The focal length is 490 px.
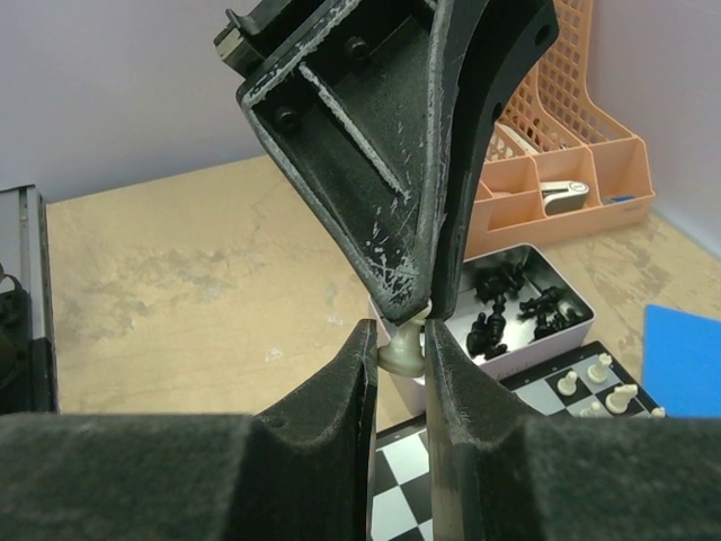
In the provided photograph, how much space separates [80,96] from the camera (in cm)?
60.9

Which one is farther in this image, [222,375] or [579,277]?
[579,277]

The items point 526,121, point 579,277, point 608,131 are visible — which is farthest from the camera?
point 526,121

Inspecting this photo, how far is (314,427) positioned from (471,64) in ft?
0.454

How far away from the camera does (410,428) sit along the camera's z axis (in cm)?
39.6

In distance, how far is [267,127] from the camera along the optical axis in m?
0.154

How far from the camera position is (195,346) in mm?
481

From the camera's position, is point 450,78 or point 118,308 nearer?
point 450,78

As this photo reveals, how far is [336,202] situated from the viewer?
148 millimetres

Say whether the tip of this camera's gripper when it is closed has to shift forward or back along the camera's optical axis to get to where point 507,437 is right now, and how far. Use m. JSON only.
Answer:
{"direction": "back", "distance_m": 0.110}

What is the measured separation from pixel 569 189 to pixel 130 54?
542mm

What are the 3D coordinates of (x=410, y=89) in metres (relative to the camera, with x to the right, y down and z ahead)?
(0.015, -0.053, 0.142)

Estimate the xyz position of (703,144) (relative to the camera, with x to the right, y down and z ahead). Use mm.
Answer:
(415, -153, 554)

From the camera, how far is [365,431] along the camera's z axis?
0.299ft

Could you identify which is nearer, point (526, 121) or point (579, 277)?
point (579, 277)

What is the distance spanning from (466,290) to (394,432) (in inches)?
7.43

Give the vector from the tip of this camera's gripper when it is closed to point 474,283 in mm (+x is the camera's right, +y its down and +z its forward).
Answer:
(111, -4, 369)

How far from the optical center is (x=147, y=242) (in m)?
0.586

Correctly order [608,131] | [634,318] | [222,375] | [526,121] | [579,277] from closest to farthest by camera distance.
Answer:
[222,375], [634,318], [579,277], [608,131], [526,121]

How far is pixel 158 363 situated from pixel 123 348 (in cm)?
4.1

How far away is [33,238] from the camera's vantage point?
587 mm

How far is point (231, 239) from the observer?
58.9 cm

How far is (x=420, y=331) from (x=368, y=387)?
4.4 centimetres

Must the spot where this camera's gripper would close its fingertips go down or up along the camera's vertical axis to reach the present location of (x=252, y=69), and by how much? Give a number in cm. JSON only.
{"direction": "up", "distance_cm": 8.0}

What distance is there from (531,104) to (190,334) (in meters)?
0.532

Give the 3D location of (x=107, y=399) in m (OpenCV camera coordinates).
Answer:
(-0.218, 0.112, 0.442)

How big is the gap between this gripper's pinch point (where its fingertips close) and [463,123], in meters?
0.071
